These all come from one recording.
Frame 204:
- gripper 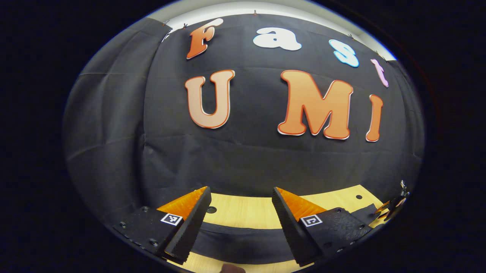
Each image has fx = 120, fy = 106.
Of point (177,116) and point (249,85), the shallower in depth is point (249,85).
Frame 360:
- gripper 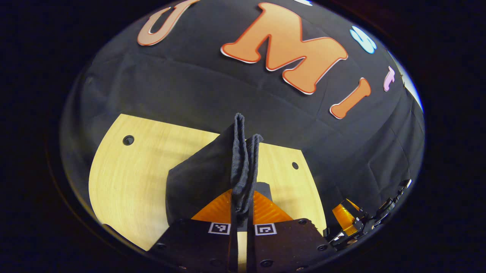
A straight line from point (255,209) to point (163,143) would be 18 inches long.
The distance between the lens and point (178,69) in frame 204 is 21 inches.
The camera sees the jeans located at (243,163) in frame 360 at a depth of 5 inches.
